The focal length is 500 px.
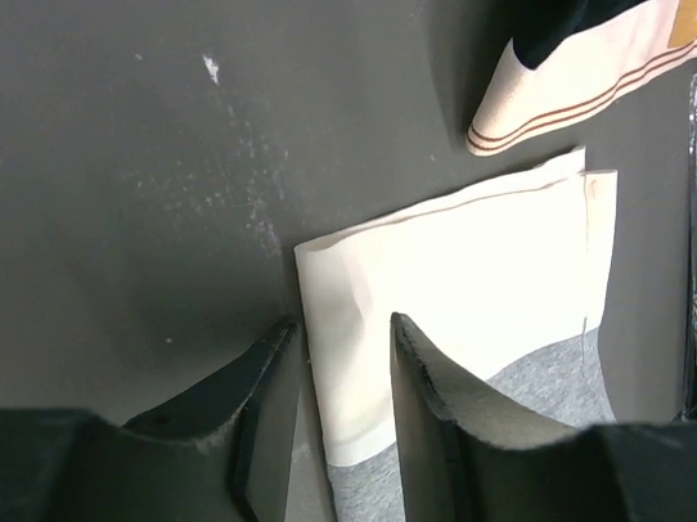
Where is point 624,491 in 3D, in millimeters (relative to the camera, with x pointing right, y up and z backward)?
(17, -14, -31)

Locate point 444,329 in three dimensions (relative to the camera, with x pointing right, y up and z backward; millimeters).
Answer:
(36, -26, -189)

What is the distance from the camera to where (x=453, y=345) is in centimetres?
19.5

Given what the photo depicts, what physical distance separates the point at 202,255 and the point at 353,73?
2.62 inches

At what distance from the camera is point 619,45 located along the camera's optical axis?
18.6 cm

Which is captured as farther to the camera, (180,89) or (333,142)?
(333,142)

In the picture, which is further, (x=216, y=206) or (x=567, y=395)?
(x=567, y=395)

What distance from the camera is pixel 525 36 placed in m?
0.15

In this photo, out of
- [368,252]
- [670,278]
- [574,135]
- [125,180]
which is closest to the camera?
[125,180]

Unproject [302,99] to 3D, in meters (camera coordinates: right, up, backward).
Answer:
(-0.013, 0.044, -0.137)

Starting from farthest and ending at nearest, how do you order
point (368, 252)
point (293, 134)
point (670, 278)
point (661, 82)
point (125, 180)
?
point (670, 278) > point (661, 82) > point (368, 252) > point (293, 134) > point (125, 180)

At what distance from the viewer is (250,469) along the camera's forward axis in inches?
2.76

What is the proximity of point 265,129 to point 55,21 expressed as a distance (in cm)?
5.2

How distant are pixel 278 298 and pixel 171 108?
0.06 meters

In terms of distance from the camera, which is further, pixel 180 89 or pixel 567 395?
pixel 567 395

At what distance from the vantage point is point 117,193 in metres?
0.12

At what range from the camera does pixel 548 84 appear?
0.16m

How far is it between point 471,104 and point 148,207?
0.367ft

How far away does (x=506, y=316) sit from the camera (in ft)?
0.69

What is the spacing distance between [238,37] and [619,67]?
5.87 inches

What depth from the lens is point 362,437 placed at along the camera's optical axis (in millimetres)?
176

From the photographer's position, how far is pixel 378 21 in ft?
0.47

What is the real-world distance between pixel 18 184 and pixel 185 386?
65mm
